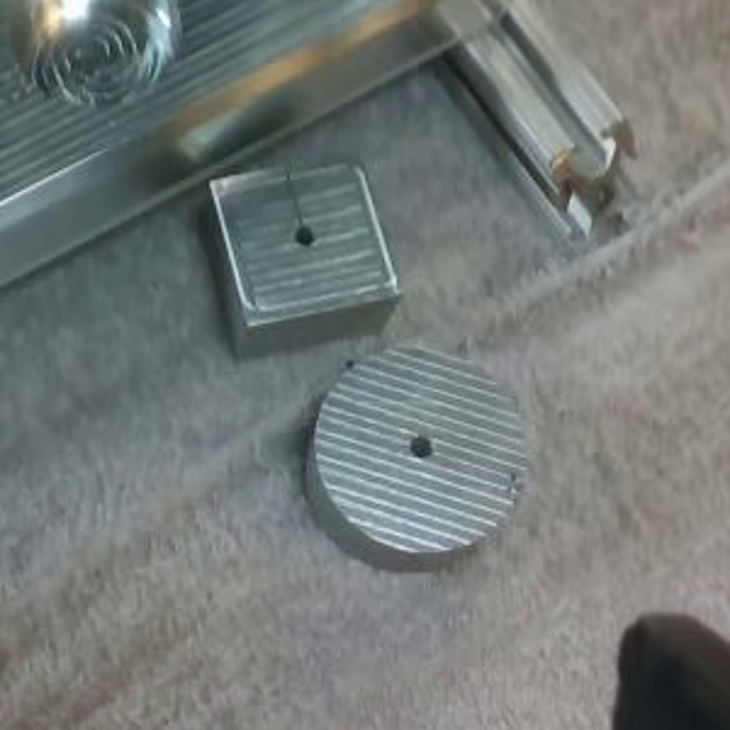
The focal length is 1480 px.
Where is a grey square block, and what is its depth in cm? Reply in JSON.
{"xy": [305, 264], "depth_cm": 35.7}
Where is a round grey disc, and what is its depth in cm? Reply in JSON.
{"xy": [419, 463], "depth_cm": 34.0}
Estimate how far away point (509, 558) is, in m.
0.360
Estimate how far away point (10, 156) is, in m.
0.336
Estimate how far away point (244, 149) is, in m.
0.371
